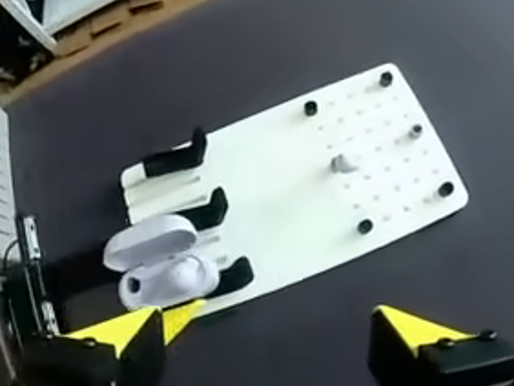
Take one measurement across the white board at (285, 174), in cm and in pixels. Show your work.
Real size ≈ 16.0 cm
Endpoints: (260, 113), (325, 271)
Size in pixels = √((325 - 260)² + (271 - 113)²) = 171 px
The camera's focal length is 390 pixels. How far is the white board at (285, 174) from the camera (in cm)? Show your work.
Distance = focal length · real size / size in pixels = 390 · 16.0 / 171 = 36.5 cm
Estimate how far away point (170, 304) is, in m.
0.182
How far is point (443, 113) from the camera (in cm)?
35.0
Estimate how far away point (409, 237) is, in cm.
31.9
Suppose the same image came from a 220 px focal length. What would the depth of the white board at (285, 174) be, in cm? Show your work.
Distance = focal length · real size / size in pixels = 220 · 16.0 / 171 = 20.6 cm
